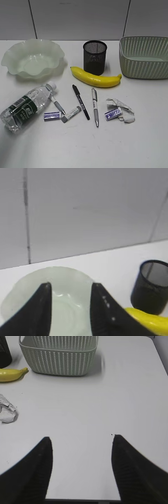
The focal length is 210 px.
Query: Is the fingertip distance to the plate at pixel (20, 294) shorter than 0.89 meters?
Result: Yes.
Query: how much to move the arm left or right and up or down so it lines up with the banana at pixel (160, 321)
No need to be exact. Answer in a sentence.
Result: Jog 0.18 meters right and 0.22 meters down.
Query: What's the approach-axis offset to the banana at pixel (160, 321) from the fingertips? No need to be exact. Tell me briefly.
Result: 0.23 meters more.
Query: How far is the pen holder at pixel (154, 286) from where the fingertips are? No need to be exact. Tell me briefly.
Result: Estimated at 0.35 meters.
